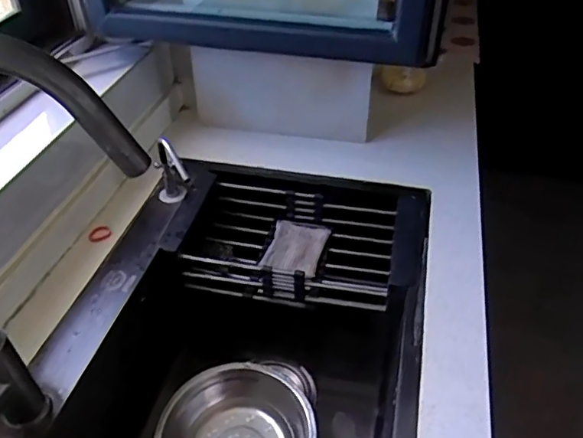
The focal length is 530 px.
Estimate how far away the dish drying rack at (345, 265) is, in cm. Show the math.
Endpoints: (185, 234), (420, 255)
Real span ≈ 37.8 cm
Span in the image = √((420 − 185)² + (255 − 234)²) = 236 px
Distance from the camera = focal length × real span ÷ span in the image = 530 × 37.8 ÷ 236 = 84.9 cm
